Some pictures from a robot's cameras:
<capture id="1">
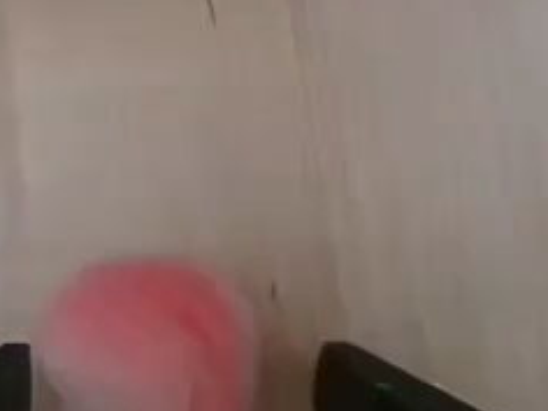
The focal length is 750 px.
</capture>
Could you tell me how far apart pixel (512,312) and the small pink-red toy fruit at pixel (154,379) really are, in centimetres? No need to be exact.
5 centimetres
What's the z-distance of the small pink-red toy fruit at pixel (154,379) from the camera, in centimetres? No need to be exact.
9 centimetres
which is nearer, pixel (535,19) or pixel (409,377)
Pixel (409,377)
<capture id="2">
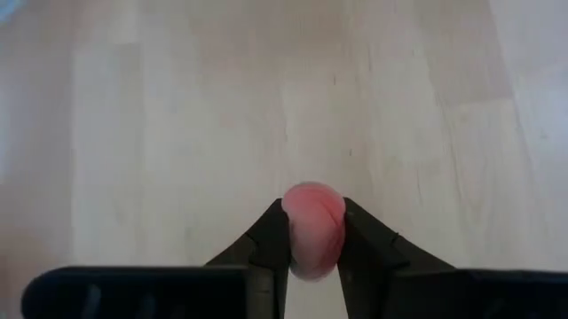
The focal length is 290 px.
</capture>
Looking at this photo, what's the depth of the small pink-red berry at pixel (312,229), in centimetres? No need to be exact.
9 centimetres
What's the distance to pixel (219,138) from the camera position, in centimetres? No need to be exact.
18 centimetres
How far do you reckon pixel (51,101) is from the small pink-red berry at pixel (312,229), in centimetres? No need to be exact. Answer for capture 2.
20 centimetres
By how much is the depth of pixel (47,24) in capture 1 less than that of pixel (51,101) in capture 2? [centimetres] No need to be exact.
7 centimetres
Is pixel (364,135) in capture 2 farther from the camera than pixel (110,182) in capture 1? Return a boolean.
True
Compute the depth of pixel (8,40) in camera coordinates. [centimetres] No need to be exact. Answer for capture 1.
12 centimetres
